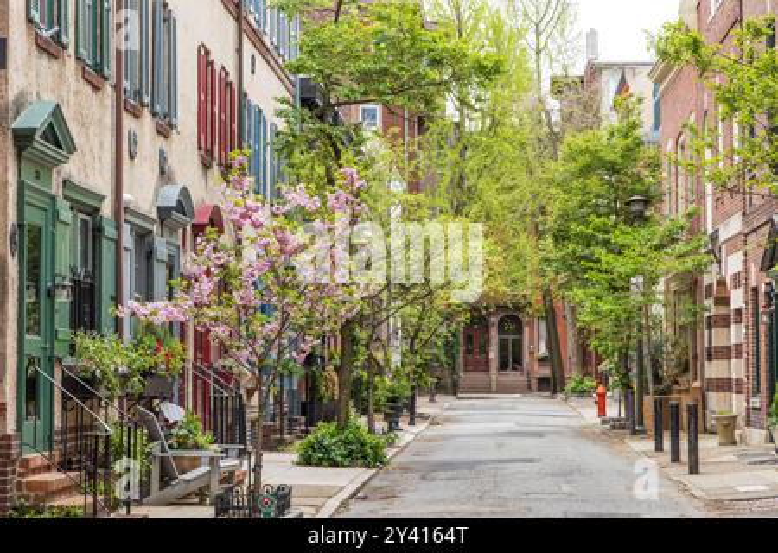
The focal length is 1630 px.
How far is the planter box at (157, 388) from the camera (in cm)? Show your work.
Edge pixels: (145, 387), (174, 387)
Real span: about 33.5 cm
Span in the image = 174 - 145 = 29 px
Depth = focal length * real span / span in the image = 1630 * 33.5 / 29 = 1882.9 cm
